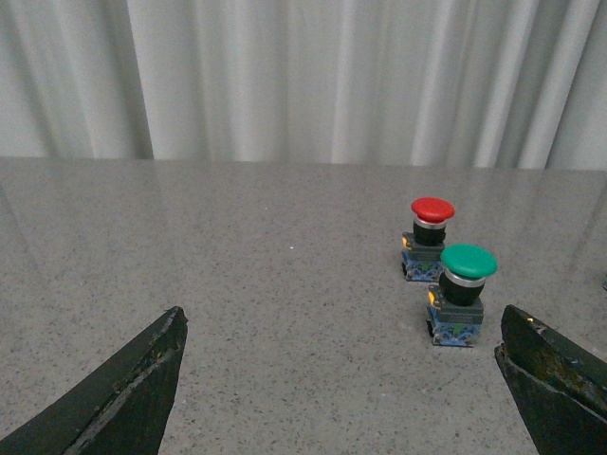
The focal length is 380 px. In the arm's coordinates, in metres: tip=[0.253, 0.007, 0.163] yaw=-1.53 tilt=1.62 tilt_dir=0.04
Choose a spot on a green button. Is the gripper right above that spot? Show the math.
Green button: at (469, 261)
Going straight down, the gripper lands: below the image
Gap right in the image ≈ 0.107 m
Gap up in the image ≈ 0.139 m
Image right, in the arm's axes = (cos(yaw), sin(yaw)) = (cos(-1.53), sin(-1.53)) = (0.041, -0.999)
Image up, in the arm's axes = (-sin(yaw), cos(yaw)) = (0.999, 0.041)
Move = gap right × image right + gap up × image up = 0.107 × (0.041, -0.999) + 0.139 × (0.999, 0.041) = (0.143, -0.101) m
New position = tip + move = (0.253, 0.007) + (0.143, -0.101) = (0.396, -0.094) m
Distance to move = √(0.143² + (-0.101)²) = 0.175 m
Lined up (within 0.02 m)? 0.175 ≥ 0.02, so no
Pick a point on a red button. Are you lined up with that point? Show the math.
Red button: at (431, 209)
Going straight down, the gripper lands: below the image
Gap right in the image ≈ 0.110 m
Gap up in the image ≈ 0.233 m
Image right, in the arm's axes = (cos(yaw), sin(yaw)) = (cos(-1.53), sin(-1.53)) = (0.041, -0.999)
Image up, in the arm's axes = (-sin(yaw), cos(yaw)) = (0.999, 0.041)
Move = gap right × image right + gap up × image up = 0.110 × (0.041, -0.999) + 0.233 × (0.999, 0.041) = (0.237, -0.100) m
New position = tip + move = (0.253, 0.007) + (0.237, -0.100) = (0.490, -0.093) m
Distance to move = √(0.237² + (-0.100)²) = 0.257 m
Lined up (within 0.02 m)? 0.257 ≥ 0.02, so no
